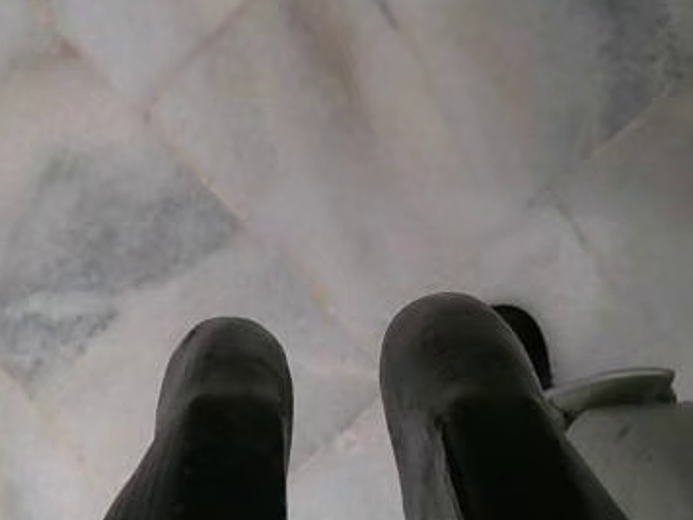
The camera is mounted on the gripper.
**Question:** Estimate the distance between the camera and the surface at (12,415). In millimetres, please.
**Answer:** 682 mm

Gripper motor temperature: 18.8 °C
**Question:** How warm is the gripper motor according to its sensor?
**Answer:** 18.8 °C

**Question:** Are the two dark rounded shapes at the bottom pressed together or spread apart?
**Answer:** Spread apart

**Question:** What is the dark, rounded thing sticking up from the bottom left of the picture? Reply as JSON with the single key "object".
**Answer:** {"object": "gripper finger"}

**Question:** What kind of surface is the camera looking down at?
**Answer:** A marble-like tiled floor

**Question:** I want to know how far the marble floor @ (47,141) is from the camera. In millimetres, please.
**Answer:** 675 mm

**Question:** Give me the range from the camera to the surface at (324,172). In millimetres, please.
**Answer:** 650 mm

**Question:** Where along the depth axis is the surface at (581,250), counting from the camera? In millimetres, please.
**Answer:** 632 mm

